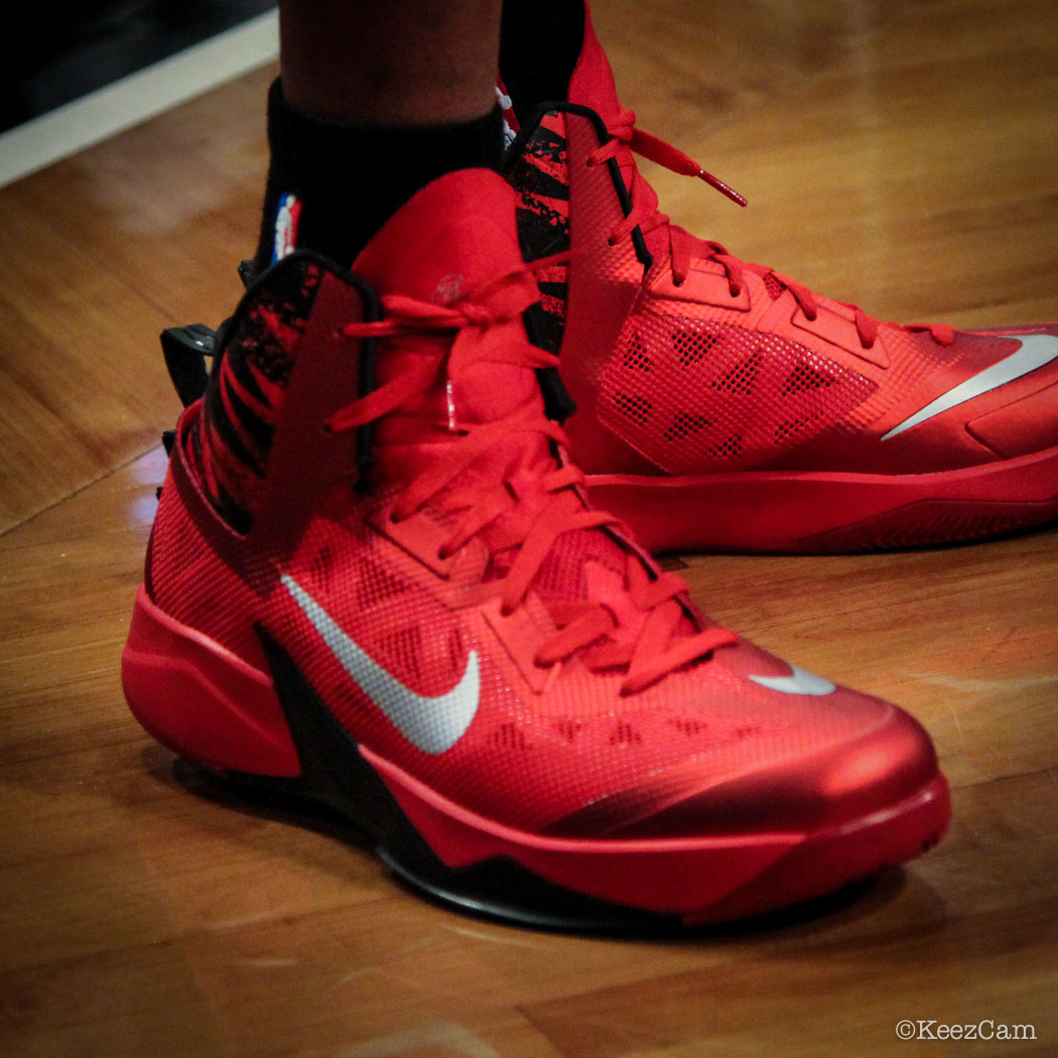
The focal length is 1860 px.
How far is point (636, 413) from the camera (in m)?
0.854
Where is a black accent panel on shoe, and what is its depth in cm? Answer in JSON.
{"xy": [399, 836], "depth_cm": 68.9}
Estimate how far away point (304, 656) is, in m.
0.699
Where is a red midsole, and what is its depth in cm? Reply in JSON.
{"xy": [617, 873], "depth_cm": 64.7}
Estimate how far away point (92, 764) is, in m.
0.773
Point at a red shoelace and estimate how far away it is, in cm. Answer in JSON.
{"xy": [503, 498], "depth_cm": 69.0}
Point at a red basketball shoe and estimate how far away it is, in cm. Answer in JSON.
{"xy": [479, 615], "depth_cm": 67.6}
